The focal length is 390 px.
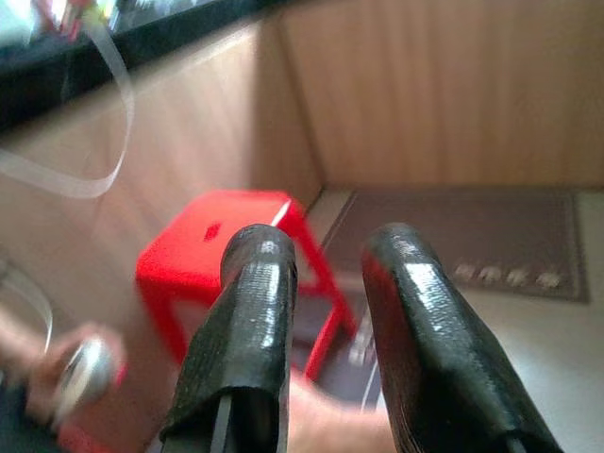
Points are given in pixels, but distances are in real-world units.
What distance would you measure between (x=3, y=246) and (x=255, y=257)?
2.431 ft

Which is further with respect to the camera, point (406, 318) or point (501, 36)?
point (501, 36)

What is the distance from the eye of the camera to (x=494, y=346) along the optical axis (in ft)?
0.188

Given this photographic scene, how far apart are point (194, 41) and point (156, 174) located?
1.207 feet

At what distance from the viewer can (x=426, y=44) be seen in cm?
112.5

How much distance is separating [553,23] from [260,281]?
3.891ft

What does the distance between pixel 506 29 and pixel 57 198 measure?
1.127 meters

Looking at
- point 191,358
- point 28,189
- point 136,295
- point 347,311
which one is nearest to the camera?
point 191,358

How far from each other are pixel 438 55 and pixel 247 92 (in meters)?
0.570

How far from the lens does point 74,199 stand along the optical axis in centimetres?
73.1

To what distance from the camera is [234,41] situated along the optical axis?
1063 millimetres

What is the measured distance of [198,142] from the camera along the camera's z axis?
3.234 feet

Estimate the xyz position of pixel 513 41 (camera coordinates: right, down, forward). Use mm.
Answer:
(550, -485, 1011)

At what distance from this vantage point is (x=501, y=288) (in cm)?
104.2

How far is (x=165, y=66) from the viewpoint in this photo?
0.915m

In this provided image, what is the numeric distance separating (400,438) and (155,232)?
0.899 m

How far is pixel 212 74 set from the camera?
3.303 feet

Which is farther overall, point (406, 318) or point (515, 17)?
point (515, 17)

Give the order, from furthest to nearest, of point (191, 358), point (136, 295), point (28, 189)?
point (136, 295) > point (28, 189) > point (191, 358)

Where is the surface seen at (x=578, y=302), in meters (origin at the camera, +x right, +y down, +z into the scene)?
(0.675, 0.191, 0.950)

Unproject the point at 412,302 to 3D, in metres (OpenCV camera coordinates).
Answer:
(0.018, 0.013, 0.066)

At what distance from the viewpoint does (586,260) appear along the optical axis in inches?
41.55

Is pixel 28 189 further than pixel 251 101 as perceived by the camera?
No
